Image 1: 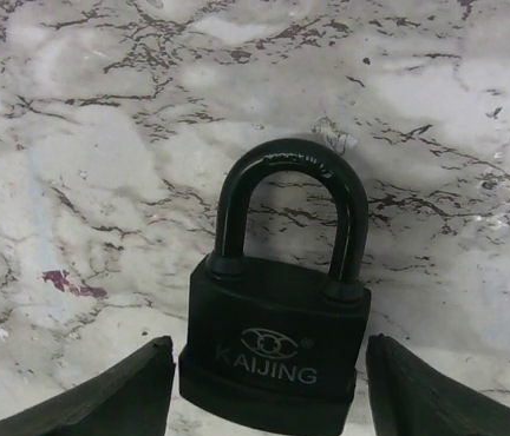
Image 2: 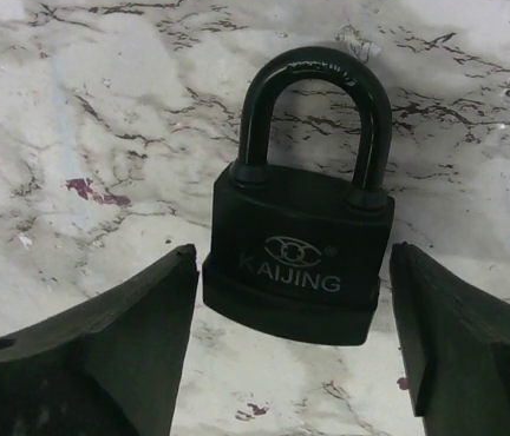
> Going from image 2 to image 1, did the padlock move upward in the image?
No
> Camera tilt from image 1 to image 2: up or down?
Down
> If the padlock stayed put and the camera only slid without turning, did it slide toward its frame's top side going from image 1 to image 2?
No
